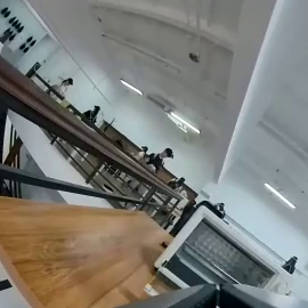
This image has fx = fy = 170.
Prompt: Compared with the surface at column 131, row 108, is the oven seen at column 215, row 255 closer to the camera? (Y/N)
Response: Y

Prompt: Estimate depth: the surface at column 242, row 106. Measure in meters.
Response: 1.667

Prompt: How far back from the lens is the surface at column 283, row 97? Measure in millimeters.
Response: 2479

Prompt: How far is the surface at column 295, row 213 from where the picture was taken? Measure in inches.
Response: 157.2

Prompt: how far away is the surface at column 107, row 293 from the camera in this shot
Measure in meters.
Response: 0.280

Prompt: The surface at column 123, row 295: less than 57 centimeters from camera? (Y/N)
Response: Y

